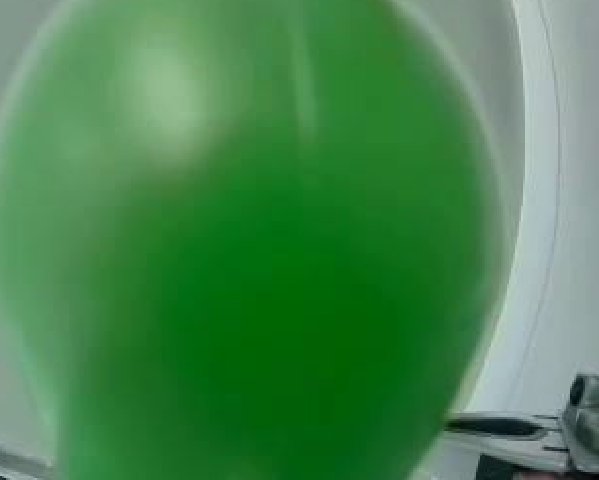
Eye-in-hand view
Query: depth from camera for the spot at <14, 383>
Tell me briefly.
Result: It's 18.0 cm away.
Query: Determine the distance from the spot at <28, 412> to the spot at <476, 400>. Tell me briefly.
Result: Around 50.1 cm.
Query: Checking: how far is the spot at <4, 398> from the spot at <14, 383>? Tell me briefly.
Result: Roughly 2.5 cm in a straight line.
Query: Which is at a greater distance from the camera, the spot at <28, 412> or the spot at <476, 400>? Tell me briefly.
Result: The spot at <476, 400> is farther.
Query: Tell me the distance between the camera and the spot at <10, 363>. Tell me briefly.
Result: The spot at <10, 363> sits about 18.2 cm away.
